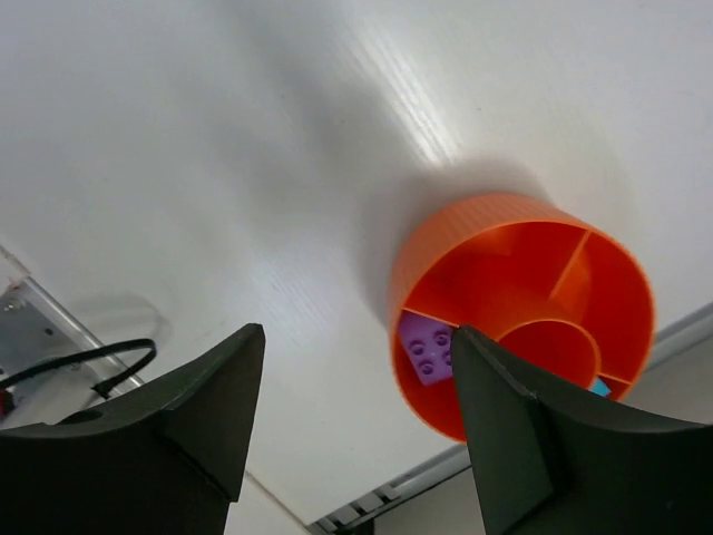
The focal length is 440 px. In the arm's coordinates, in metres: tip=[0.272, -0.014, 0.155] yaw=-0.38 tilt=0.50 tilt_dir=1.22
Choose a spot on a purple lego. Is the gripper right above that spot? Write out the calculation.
Purple lego: pixel (425, 337)
Spot straight below the gripper: (362, 217)
Gap right in the image ≈ 0.039 m
Gap up in the image ≈ -0.059 m
Image right, in the arm's axes = (cos(yaw), sin(yaw)) = (cos(-0.38), sin(-0.38)) = (0.929, -0.371)
Image up, in the arm's axes = (-sin(yaw), cos(yaw)) = (0.371, 0.929)
Move = gap right · image right + gap up · image up = 0.039 · (0.929, -0.371) + (-0.059) · (0.371, 0.929) = (0.014, -0.069) m
New position = tip + move = (0.272, -0.014) + (0.014, -0.069) = (0.286, -0.083) m
Distance to move = √(0.014² + (-0.069)²) = 0.070 m
Lined up (within 0.02 m)? 0.070 ≥ 0.02, so no
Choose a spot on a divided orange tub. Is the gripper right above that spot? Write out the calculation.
Divided orange tub: pixel (504, 264)
Spot straight below the gripper: (362, 217)
Gap right in the image ≈ 0.092 m
Gap up in the image ≈ -0.022 m
Image right, in the arm's axes = (cos(yaw), sin(yaw)) = (cos(-0.38), sin(-0.38)) = (0.929, -0.371)
Image up, in the arm's axes = (-sin(yaw), cos(yaw)) = (0.371, 0.929)
Move = gap right · image right + gap up · image up = 0.092 · (0.929, -0.371) + (-0.022) · (0.371, 0.929) = (0.077, -0.055) m
New position = tip + move = (0.272, -0.014) + (0.077, -0.055) = (0.349, -0.069) m
Distance to move = √(0.077² + (-0.055)²) = 0.095 m
Lined up (within 0.02 m)? 0.095 ≥ 0.02, so no
